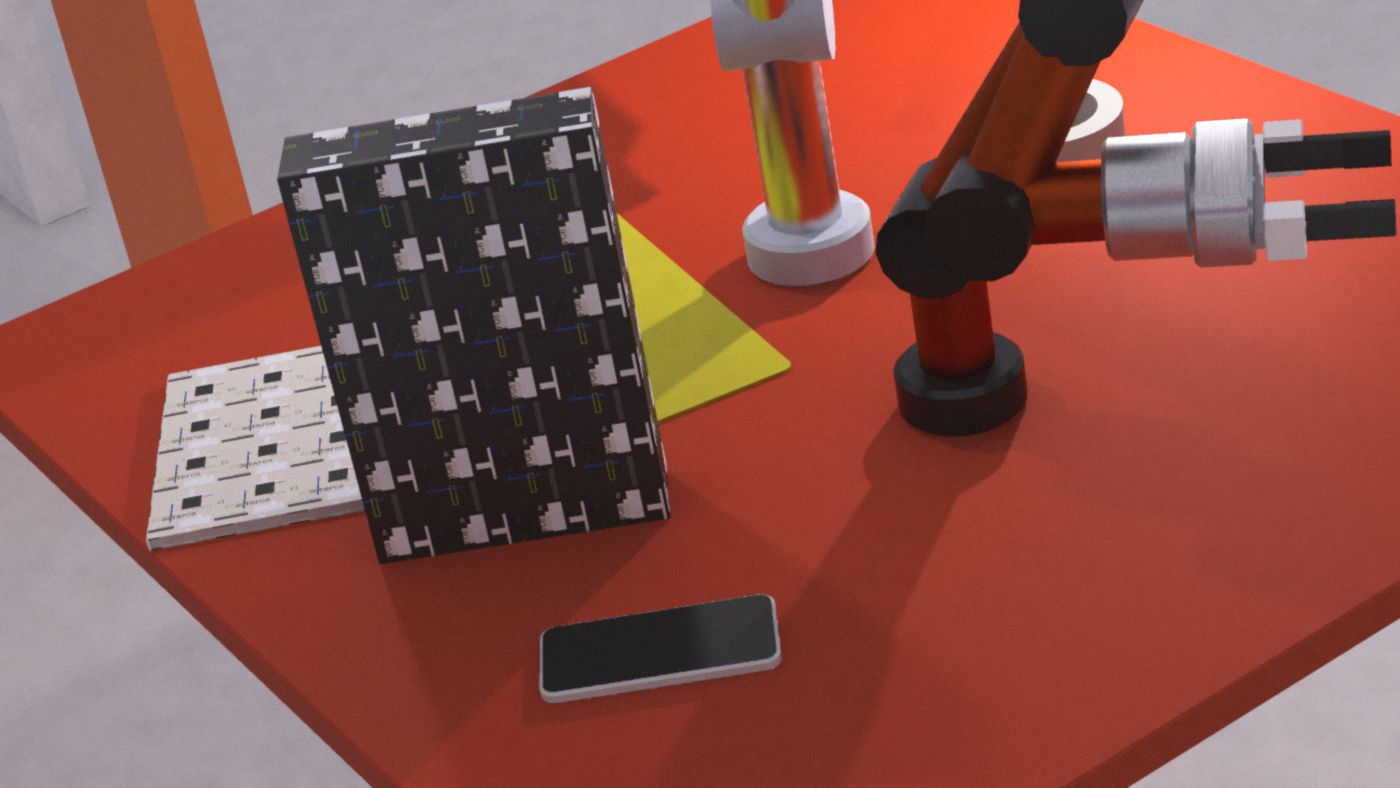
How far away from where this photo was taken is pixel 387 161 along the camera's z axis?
1.671 metres

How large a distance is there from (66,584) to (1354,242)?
1989 mm

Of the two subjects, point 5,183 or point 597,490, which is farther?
point 5,183

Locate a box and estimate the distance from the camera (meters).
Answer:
[478, 324], 1.730 meters

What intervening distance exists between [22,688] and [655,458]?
5.691ft

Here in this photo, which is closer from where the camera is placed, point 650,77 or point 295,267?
point 295,267

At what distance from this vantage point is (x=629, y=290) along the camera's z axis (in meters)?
1.762

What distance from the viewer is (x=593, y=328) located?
1.735 metres

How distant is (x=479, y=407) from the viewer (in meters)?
1.761

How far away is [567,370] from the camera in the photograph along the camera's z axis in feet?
5.741

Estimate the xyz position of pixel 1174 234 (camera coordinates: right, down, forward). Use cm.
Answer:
(28.1, -9.4, 167.7)

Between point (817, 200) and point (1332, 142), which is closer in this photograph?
point (1332, 142)

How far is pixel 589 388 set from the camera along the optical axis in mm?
1757

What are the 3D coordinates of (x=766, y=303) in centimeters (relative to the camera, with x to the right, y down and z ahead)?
(4.8, -6.5, 202.7)

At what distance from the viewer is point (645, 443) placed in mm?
1780

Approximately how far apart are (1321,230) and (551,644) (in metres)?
0.517

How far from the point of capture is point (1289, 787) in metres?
2.813

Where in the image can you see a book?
[250,450]

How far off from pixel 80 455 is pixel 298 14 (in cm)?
303.3
